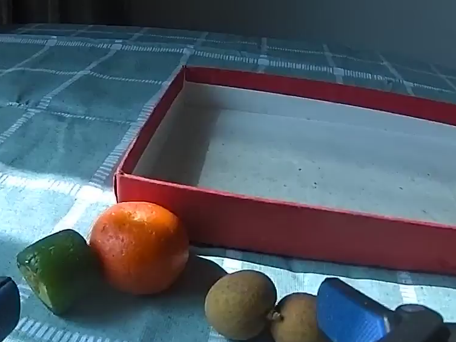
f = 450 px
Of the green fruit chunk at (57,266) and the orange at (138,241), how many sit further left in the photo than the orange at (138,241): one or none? one
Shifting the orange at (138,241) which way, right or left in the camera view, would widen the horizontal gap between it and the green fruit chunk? right
